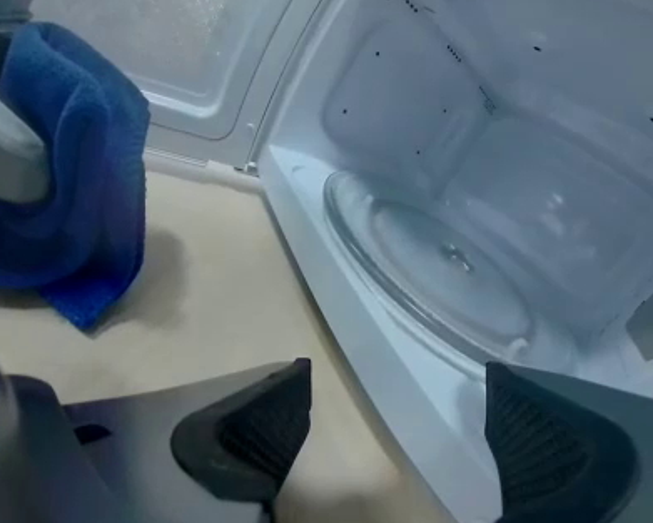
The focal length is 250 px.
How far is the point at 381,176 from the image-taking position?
289mm

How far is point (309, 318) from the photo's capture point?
0.164 metres

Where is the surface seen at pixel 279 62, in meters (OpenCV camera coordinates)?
(-0.045, -0.154, 0.169)

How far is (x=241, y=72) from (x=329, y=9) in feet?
0.279

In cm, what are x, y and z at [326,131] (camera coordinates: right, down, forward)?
(-0.4, -12.4, 22.6)

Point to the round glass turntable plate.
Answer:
(436,254)

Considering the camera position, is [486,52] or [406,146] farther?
[406,146]

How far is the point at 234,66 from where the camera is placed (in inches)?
6.58

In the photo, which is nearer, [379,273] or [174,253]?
[379,273]

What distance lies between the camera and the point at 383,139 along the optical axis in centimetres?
26.1

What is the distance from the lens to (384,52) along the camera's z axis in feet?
0.606

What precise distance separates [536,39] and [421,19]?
104 millimetres

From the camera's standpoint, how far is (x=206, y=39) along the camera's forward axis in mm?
150

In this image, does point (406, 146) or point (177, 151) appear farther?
point (406, 146)

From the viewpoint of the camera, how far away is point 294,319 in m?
0.160

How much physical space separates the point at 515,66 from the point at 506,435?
29.9 centimetres

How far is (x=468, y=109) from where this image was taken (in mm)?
255

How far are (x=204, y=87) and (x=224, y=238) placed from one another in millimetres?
122
